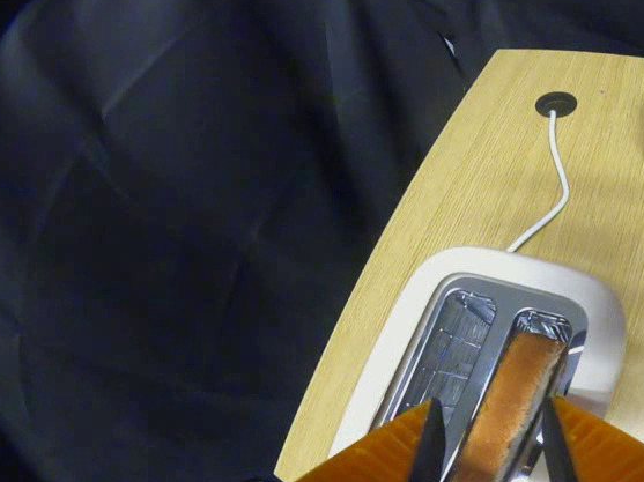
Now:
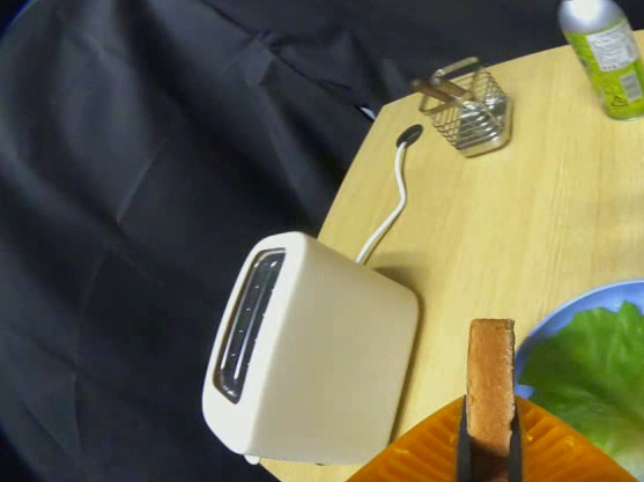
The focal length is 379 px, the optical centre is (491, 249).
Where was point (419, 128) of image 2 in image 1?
[568, 99]
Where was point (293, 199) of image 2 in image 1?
[330, 120]
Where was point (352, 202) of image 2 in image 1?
[466, 163]
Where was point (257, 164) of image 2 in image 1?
[299, 73]
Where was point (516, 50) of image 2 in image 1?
out of view
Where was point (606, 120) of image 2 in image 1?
out of view
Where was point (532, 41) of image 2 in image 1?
out of view
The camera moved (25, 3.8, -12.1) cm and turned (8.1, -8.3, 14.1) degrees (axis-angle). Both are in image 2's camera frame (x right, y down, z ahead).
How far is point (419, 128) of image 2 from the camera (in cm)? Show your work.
Same point in image 1: (568, 99)
Lens distortion: too large to triangulate
Depth by eye ≈ 59.9 cm
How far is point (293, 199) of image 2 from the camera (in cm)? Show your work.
Same point in image 1: (330, 120)
Lens distortion: too large to triangulate
Depth by eye ≈ 94.2 cm
